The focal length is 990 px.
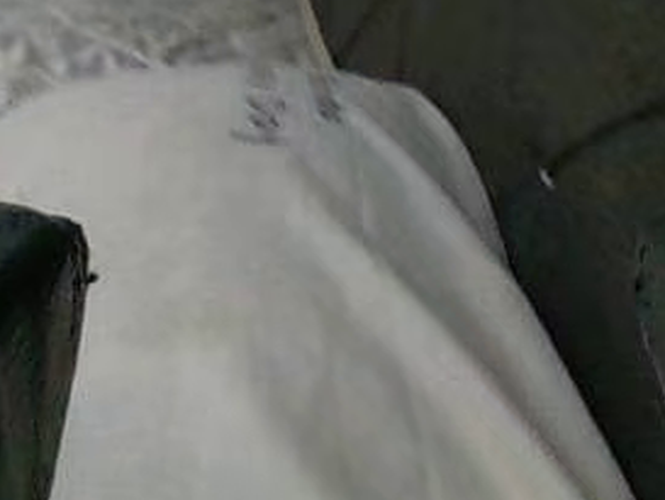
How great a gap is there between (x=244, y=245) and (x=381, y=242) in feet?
0.218

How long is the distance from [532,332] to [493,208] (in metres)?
0.151

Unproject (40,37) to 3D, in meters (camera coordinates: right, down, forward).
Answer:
(-0.274, -0.198, 0.903)

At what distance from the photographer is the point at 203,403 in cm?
39.2

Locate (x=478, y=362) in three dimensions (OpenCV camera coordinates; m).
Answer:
(0.061, 0.047, 0.424)

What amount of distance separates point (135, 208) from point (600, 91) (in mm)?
236

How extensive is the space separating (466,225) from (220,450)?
19.8cm

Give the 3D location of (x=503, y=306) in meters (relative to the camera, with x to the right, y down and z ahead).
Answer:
(0.078, 0.025, 0.465)

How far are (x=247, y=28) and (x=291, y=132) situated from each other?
1.543ft

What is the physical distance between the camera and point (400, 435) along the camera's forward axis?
1.280ft

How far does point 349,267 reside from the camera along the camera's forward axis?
457mm

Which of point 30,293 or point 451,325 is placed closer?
point 30,293

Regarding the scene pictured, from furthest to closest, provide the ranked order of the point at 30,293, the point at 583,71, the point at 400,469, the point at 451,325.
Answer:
the point at 583,71
the point at 451,325
the point at 400,469
the point at 30,293

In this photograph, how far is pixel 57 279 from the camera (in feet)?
0.300

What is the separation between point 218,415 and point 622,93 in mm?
241

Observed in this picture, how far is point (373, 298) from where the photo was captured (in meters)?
0.443

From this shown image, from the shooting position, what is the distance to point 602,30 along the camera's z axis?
48.6 centimetres

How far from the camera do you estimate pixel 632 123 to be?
0.457m

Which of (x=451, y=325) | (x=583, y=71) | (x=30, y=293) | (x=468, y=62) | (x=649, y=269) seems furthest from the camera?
(x=468, y=62)

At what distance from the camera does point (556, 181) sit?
526 mm

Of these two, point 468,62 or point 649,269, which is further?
point 468,62

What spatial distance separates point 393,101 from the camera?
25.06 inches

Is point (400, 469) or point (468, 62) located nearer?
point (400, 469)
